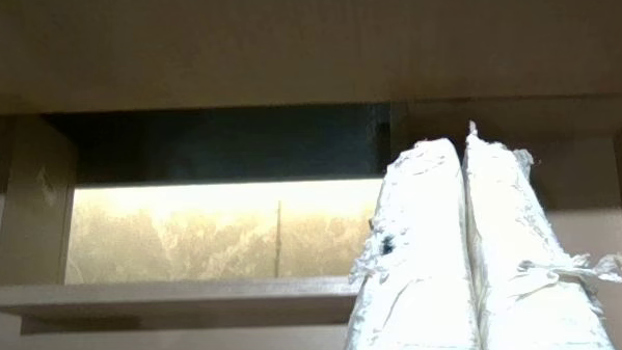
lens-to-point (349, 137) distance:
82.8 cm
lens-to-point (354, 233) distance:
77.9 cm
lens-to-point (102, 348) distance:
75.6 cm
lens-to-point (171, 331) distance:
75.2 cm
lens-to-point (331, 153) distance:
82.5 cm
lens-to-point (105, 197) distance:
83.6 cm
distance from camera to point (79, 313):
71.7 cm
direct distance point (354, 233)–point (171, 331):
23.0 cm
